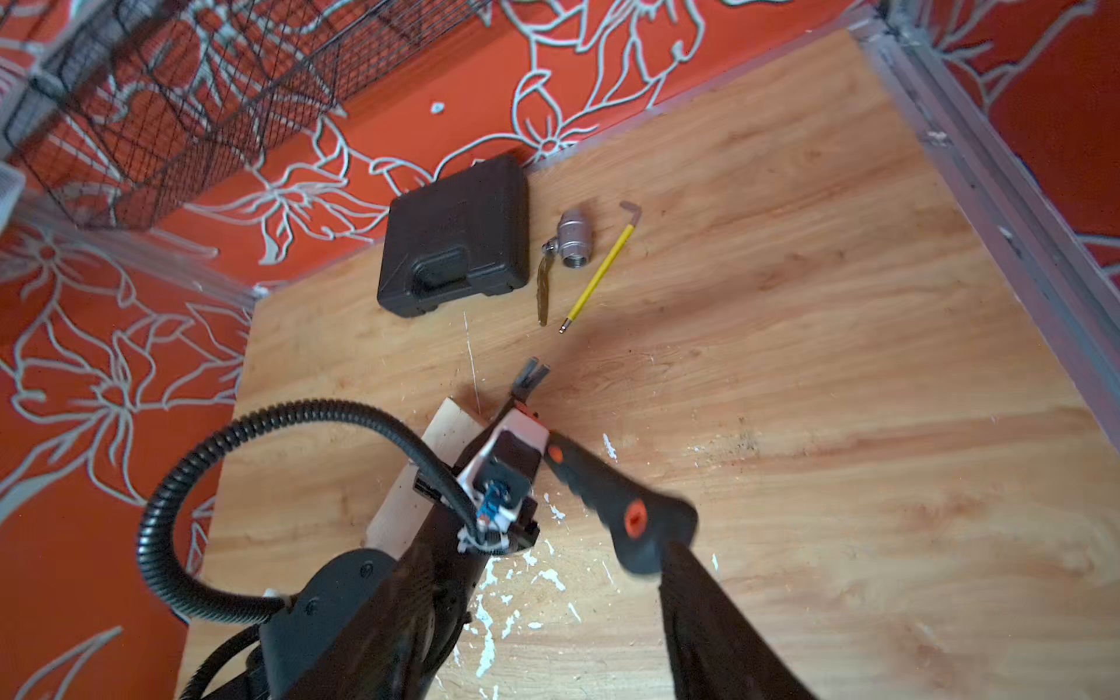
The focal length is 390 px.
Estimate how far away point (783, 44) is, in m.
0.519
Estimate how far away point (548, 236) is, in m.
0.574
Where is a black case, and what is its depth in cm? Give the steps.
Position in the image: (457, 234)
Edge pixels: (436, 181), (466, 295)
Size in the image = sqrt((466 - 436)^2 + (295 - 181)^2) = 118 px
Actual size: about 18.5 cm
Distance from the camera = focal length * actual size / size in the image = 390 * 18.5 / 118 = 61.1 cm
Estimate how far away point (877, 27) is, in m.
0.482
